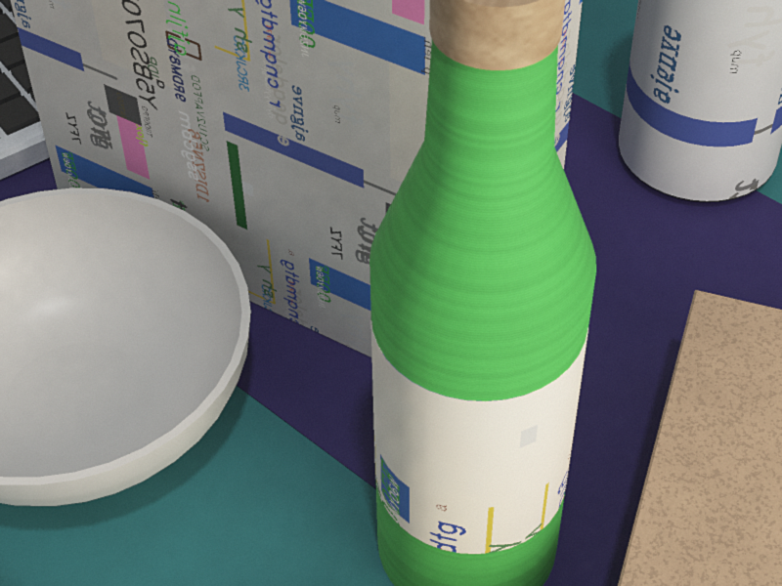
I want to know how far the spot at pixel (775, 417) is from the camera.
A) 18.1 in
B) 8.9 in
A)
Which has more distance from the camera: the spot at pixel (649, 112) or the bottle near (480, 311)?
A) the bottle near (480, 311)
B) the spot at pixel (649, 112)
B)
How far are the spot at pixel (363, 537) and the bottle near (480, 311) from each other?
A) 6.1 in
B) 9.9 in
A)
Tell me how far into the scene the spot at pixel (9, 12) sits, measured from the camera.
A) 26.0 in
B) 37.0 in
A)
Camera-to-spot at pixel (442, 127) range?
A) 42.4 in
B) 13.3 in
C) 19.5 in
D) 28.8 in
B)
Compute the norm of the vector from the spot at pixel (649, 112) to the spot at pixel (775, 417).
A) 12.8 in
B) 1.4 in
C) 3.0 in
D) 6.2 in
D)
